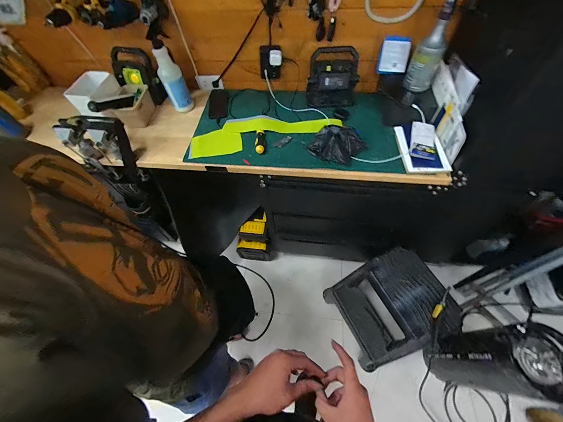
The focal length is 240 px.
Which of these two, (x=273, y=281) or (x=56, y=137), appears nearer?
(x=56, y=137)

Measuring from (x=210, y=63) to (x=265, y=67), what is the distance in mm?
262

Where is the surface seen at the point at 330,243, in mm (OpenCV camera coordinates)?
(276, 182, 1367)

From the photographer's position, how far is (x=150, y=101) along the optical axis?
1.035m

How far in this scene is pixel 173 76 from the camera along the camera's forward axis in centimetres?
96.3

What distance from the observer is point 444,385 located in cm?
120.7

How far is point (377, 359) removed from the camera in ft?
3.860

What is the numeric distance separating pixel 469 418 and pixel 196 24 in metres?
2.091

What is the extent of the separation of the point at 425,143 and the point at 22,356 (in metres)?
1.046

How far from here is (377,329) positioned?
1201 millimetres

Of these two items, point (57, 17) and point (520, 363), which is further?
point (57, 17)

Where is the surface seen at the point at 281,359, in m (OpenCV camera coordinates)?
(0.000, 0.253, 0.415)

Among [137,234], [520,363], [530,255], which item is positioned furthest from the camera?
[530,255]

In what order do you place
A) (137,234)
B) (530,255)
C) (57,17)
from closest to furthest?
(137,234)
(57,17)
(530,255)

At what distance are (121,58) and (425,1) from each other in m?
1.191

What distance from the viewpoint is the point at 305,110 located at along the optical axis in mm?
1007

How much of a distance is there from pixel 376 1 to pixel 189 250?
53.25 inches

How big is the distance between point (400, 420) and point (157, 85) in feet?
6.482

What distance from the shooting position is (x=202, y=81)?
112.5cm

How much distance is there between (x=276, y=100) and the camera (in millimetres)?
1027

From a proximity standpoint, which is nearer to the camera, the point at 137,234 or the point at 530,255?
the point at 137,234

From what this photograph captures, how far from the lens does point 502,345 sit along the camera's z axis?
2.606 ft

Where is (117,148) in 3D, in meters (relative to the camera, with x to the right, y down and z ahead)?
(-0.604, -0.229, 0.896)
